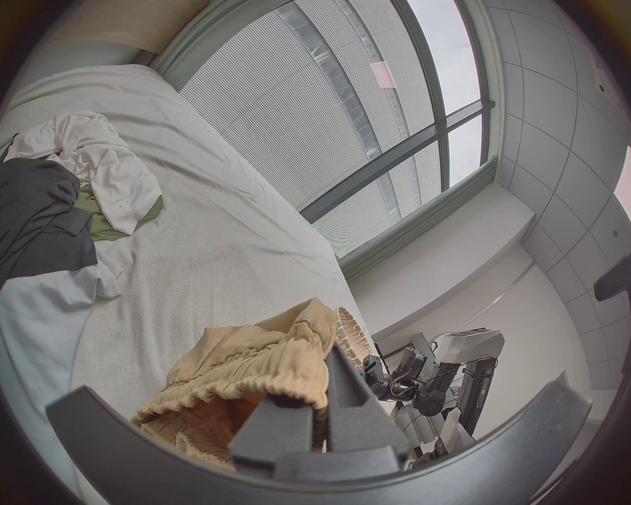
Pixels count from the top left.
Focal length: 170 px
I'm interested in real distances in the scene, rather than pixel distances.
**Now find how far the spot at (302, 157) is from the spot at (251, 217).**
The vector from the spot at (251, 217) to the spot at (302, 157) has a length of 82.8 cm.

**Guess how far the spot at (455, 153) is from the lens.**
The spot at (455, 153) appears at a camera distance of 140.3 cm.

**How far back from the lens is the spot at (302, 157)?**
From where the picture was taken, the spot at (302, 157) is about 117.8 cm away.

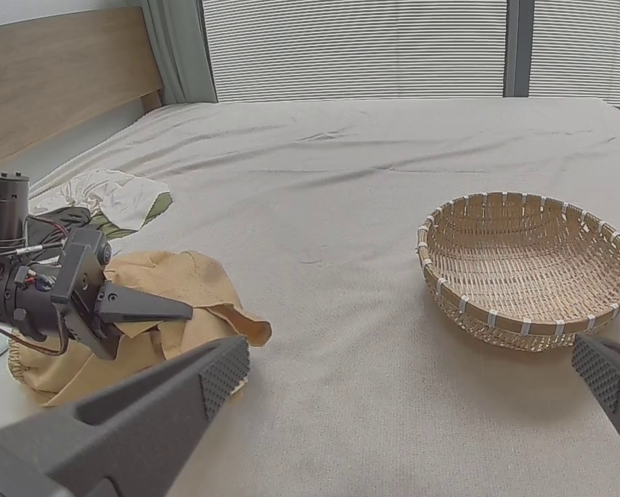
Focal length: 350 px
**Now find how far the spot at (282, 422) is from the spot at (111, 81).**
The vector from the spot at (111, 81) to the spot at (282, 422) has a length of 146.1 cm.

**Guess how far the spot at (553, 356) is from the lens.**
The spot at (553, 356) appears at a camera distance of 32.3 cm.

**How far back from the lens is the spot at (282, 422)?**
From where the picture was taken, the spot at (282, 422) is about 36.0 cm away.

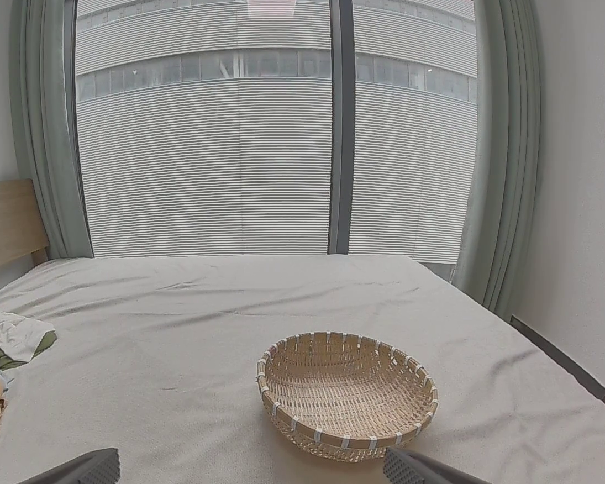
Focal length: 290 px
**Now find how far the spot at (330, 156) is from the spot at (296, 216).**
The vector from the spot at (296, 216) to the spot at (330, 156) has a length of 35.6 cm.

**Guess how far the spot at (102, 111) is from the lens.**
The spot at (102, 111) appears at a camera distance of 127.0 cm.

**How far back from the lens is the spot at (455, 243)?**
From where the picture was taken, the spot at (455, 243) is about 157.0 cm away.

